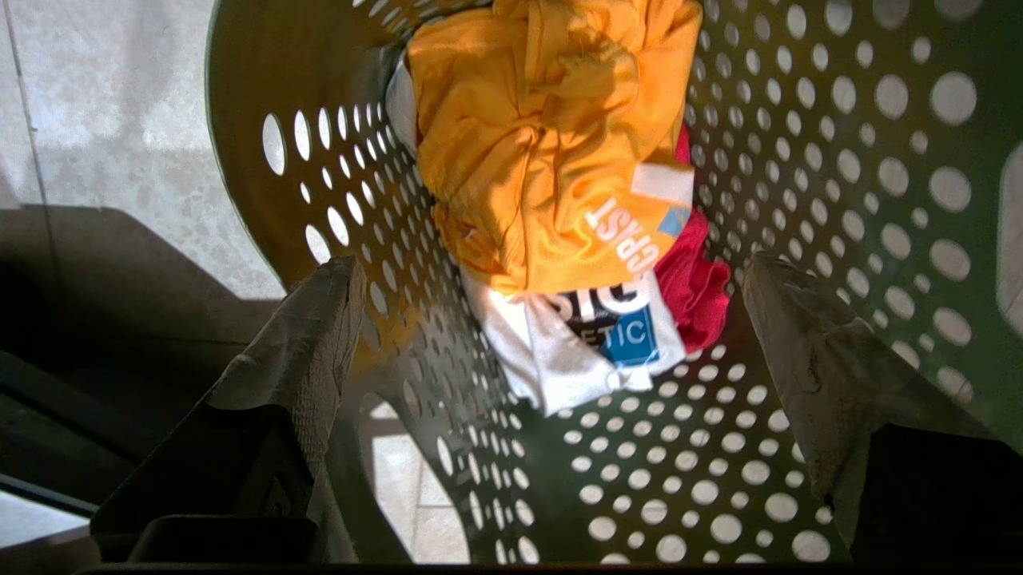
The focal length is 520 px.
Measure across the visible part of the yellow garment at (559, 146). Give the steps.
Real size ≈ 18.8 cm
Edges: (419, 146), (673, 146)
Size in the image = 673 - 419 = 254 px
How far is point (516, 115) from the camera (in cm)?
36.3
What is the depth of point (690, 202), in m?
0.385
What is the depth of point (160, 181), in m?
0.459
